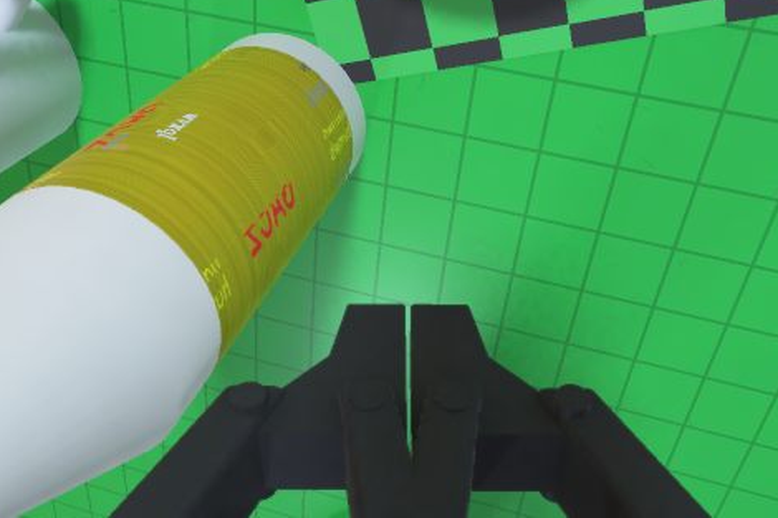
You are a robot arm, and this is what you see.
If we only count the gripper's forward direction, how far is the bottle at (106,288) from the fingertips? approximately 2.5 cm
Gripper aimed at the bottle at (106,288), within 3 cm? nope
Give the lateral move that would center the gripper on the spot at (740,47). right: 9.8 cm
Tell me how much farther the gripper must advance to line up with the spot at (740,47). approximately 12.2 cm
